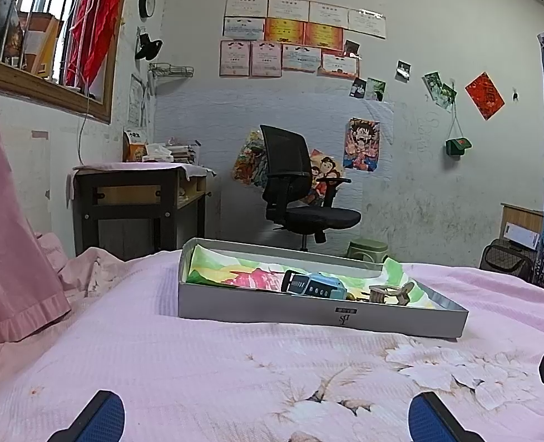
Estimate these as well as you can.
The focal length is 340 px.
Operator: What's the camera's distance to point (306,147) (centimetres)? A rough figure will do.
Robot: 226 cm
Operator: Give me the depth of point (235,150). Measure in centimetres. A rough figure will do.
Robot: 226 cm
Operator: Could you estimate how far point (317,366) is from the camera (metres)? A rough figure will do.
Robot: 0.24 m
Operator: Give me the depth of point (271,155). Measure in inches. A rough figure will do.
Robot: 76 in
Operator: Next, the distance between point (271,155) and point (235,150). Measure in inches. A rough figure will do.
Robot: 16 in
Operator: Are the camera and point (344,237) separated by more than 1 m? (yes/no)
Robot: yes
